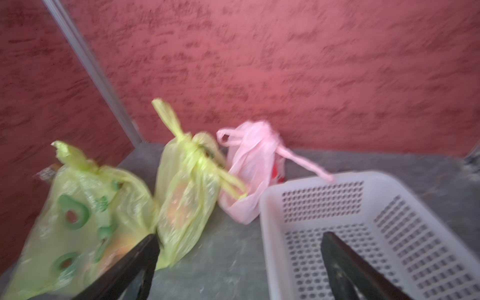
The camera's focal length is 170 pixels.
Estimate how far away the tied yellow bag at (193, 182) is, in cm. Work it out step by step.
True size ≈ 19.2 cm
Edge pixels: (156, 183), (242, 182)
Size in pixels = √((242 - 156)² + (183 - 182)²) = 86 px
Distance = focal length × true size / size in pixels = 170 × 19.2 / 86 = 38.0 cm
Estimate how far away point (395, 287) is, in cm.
6.1
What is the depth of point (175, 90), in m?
0.61
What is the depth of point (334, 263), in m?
0.08
